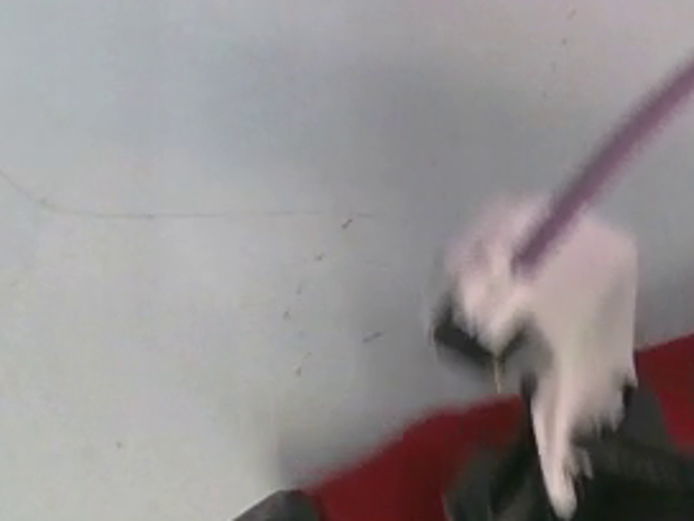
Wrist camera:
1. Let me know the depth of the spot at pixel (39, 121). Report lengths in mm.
439 mm
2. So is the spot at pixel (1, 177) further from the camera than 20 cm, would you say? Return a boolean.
true
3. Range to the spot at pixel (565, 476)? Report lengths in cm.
29.2 cm
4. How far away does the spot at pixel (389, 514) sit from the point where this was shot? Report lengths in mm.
399 mm
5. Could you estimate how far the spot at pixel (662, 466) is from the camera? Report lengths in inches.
11.5 in
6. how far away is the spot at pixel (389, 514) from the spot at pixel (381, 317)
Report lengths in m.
0.086 m
